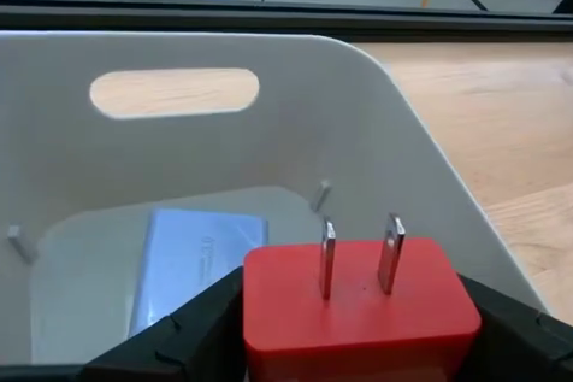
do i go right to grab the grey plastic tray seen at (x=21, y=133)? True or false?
False.
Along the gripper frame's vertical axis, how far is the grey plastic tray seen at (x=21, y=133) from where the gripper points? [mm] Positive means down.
-37
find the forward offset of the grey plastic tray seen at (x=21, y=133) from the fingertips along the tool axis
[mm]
25
